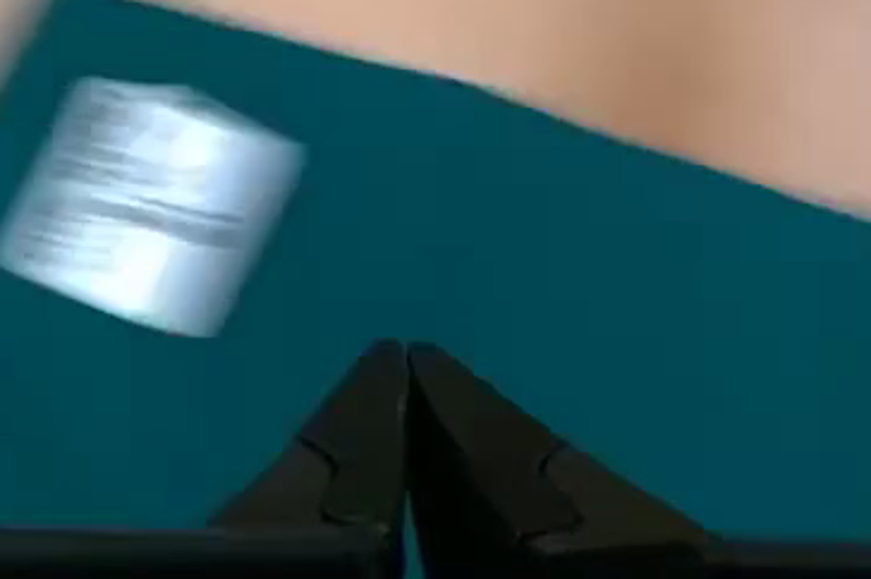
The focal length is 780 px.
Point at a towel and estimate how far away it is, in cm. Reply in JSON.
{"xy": [632, 328], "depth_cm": 17.8}
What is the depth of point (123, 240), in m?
0.18
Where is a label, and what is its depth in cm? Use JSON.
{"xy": [142, 206], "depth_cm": 17.8}
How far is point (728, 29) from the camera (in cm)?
20.9
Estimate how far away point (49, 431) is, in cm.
16.1
